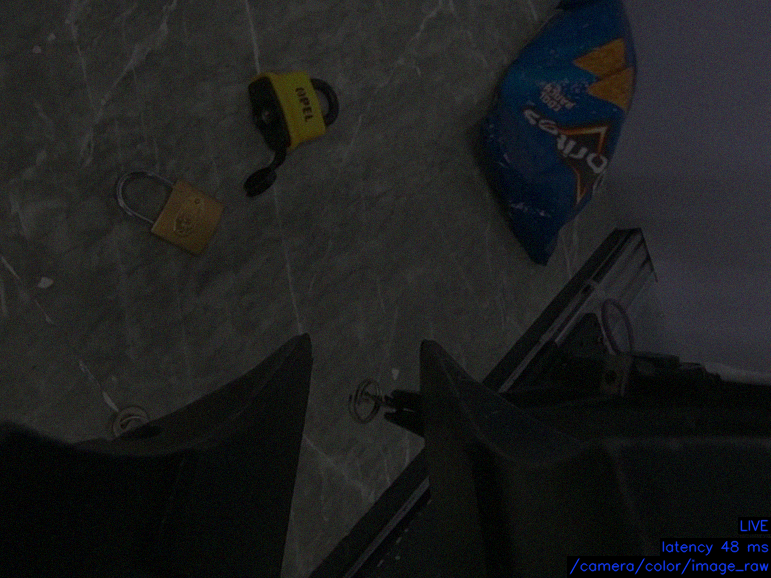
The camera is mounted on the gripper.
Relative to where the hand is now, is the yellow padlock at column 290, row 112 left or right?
left
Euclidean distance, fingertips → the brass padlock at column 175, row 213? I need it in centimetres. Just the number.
18.0
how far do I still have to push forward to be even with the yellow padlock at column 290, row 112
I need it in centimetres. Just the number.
20.0
